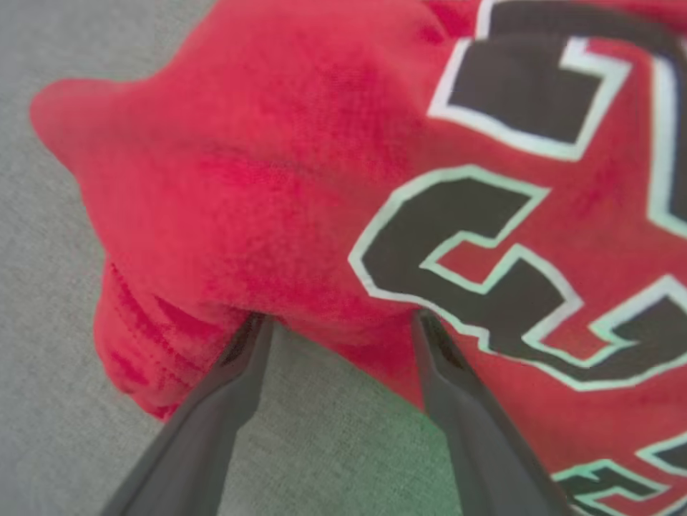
### does the camera sit more than 9 cm from the surface at (45, 426)
Options: Yes | No
Yes

### Is the surface at (0, 251) farther from the camera than the surface at (364, 424), or is it the other way around?
Options: the surface at (0, 251) | the surface at (364, 424)
the surface at (0, 251)

### Can you tell how far the surface at (398, 441) is from the camera?
Options: 11.2 cm | 34.8 cm | 19.8 cm
11.2 cm

### What's the camera's distance to the surface at (260, 463)?
Options: 11.4 cm | 7.4 cm | 17.4 cm | 4.9 cm
11.4 cm

### distance from camera to the surface at (31, 269)?
Options: 3.6 cm | 13.2 cm | 1.9 cm | 6.9 cm
13.2 cm

### What's the depth to the surface at (327, 370)?
Options: 25.8 cm | 2.5 cm | 11.8 cm | 5.4 cm
11.8 cm

